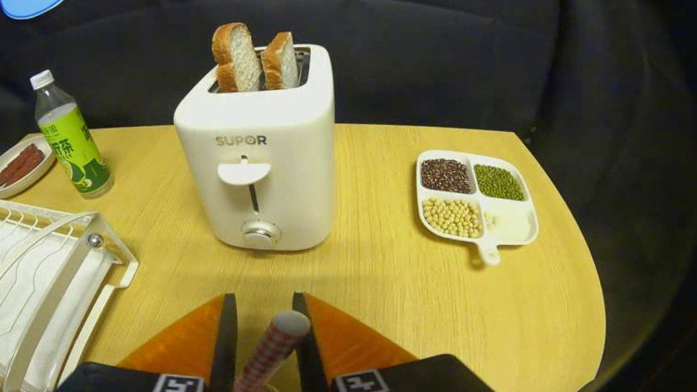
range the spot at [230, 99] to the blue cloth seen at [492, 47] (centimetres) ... not in this picture
